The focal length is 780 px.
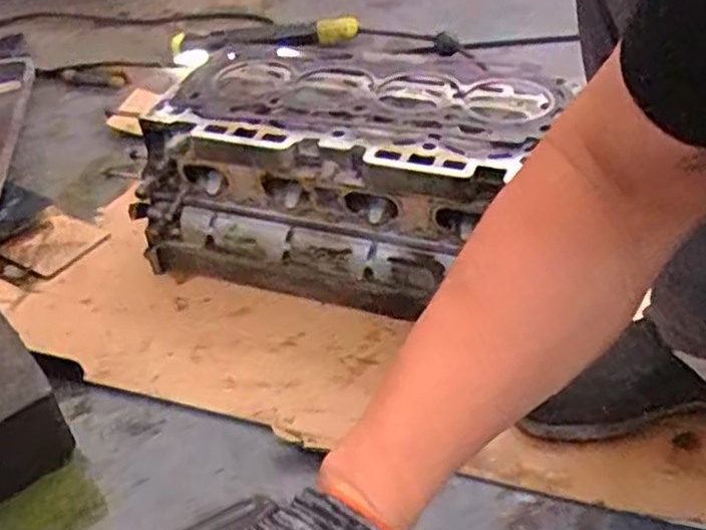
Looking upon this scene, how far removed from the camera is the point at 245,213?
0.85 meters

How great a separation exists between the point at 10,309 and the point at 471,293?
63.7 centimetres

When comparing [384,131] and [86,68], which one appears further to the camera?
[86,68]

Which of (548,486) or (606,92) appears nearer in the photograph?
(606,92)

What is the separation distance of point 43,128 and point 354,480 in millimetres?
988

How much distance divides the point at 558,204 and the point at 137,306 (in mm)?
580

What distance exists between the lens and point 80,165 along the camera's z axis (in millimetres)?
1086

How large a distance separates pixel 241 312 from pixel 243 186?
5.47 inches

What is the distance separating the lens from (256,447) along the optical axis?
28.00 inches

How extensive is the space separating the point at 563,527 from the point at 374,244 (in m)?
0.32

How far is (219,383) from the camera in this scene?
762 mm

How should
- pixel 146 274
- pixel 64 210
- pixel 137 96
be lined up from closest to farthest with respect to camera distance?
pixel 146 274 < pixel 64 210 < pixel 137 96

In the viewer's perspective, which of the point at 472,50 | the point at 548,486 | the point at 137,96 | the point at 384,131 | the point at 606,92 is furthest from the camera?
the point at 472,50

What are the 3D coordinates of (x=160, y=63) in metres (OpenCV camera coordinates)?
(-0.332, -0.348, 1.347)

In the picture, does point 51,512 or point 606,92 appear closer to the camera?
point 606,92

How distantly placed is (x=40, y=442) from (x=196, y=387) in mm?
151

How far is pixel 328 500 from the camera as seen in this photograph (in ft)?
1.30

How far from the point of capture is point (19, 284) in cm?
91.0

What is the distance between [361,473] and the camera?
0.40 metres

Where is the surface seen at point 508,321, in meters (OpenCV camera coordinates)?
(0.081, 0.030, 0.410)

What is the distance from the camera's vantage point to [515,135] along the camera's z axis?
75.0 cm

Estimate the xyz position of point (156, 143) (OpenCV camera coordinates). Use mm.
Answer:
(-212, -132, 842)

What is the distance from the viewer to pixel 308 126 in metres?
0.79
